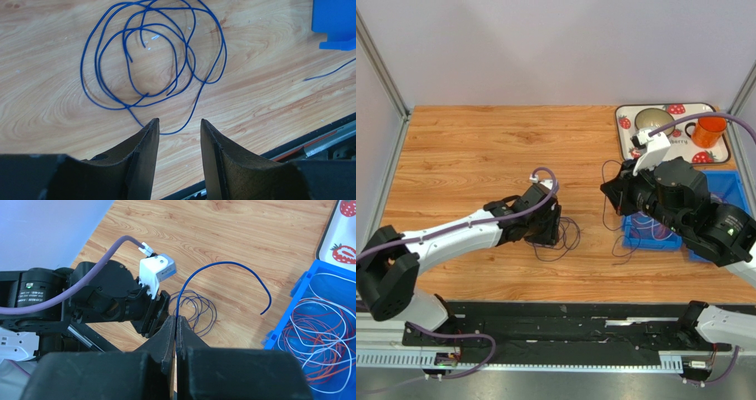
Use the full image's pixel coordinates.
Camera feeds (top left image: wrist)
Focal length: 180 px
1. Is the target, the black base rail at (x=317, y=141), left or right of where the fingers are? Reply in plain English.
Compared with the jaws, the black base rail at (x=317, y=141) is off to the right.
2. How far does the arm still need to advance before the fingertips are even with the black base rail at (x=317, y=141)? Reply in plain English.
The fingertips would draw even with the black base rail at (x=317, y=141) after a forward move of 6.9 centimetres.
